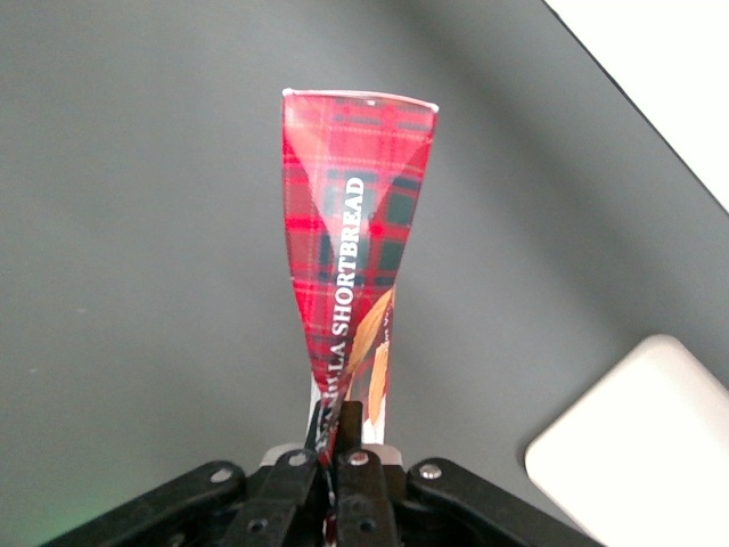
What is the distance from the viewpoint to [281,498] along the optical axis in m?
0.096

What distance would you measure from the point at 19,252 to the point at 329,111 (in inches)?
24.78

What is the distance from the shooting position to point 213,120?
1.748 feet

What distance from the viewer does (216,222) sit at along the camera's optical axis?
1.825ft

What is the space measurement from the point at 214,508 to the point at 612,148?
0.590m

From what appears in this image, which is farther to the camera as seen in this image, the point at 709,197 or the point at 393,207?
the point at 709,197

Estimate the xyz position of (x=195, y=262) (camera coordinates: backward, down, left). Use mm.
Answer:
(-566, -22, 222)

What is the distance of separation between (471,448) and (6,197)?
27.12 inches

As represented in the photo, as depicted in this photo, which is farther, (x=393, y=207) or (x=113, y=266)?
(x=113, y=266)

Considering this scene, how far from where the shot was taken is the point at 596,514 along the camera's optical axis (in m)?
0.631

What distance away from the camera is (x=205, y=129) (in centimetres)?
53.5

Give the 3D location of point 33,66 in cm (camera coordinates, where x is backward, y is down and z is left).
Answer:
(-52.1, -25.2, 39.6)

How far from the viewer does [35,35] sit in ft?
1.690

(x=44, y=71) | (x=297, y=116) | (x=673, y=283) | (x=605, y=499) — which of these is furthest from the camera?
(x=605, y=499)

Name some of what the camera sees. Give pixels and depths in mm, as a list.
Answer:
- box [354,205]: 115 mm
- tray [649,445]: 611 mm

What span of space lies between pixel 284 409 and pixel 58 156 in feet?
1.407

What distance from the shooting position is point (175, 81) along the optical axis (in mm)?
524

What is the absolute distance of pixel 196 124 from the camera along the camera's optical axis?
53.4 cm
